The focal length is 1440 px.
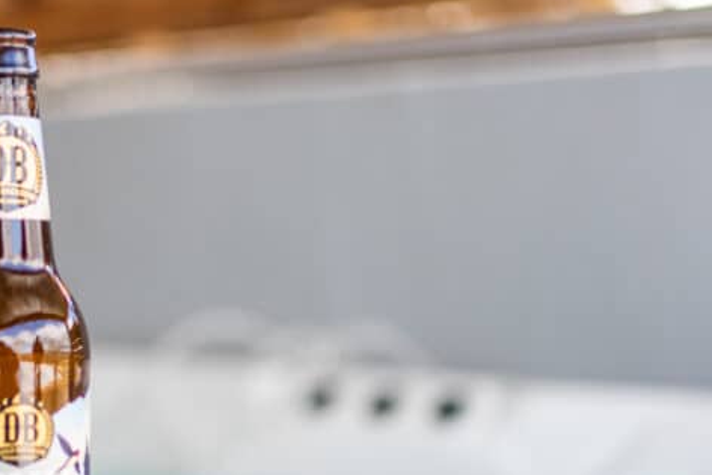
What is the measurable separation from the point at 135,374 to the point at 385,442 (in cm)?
52

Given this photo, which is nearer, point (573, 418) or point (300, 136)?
point (573, 418)

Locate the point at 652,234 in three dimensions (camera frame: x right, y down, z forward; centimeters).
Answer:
(41, 0, 207)

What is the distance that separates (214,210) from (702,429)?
43.8 inches

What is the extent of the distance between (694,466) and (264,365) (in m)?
0.69

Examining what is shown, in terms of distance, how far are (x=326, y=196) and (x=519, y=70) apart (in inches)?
16.6

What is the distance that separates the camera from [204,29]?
10.2ft

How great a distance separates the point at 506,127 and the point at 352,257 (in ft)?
1.28

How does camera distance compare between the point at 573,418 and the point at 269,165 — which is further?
the point at 269,165

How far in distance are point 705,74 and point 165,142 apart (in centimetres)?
103

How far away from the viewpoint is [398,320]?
2369 millimetres

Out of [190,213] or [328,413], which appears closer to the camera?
[328,413]

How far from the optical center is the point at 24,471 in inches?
23.5

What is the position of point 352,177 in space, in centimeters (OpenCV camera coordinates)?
(-1, -10, 236)

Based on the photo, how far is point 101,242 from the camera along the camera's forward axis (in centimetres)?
280

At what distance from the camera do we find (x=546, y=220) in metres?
2.17

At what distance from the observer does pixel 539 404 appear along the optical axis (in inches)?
73.3

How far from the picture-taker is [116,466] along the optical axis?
2171 millimetres

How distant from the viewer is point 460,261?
2.27 m

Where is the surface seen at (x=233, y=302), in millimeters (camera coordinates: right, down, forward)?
(-223, 117, 2606)

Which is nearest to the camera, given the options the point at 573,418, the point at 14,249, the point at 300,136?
the point at 14,249

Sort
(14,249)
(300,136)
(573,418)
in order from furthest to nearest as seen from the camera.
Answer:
1. (300,136)
2. (573,418)
3. (14,249)

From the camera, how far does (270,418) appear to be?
6.81 feet
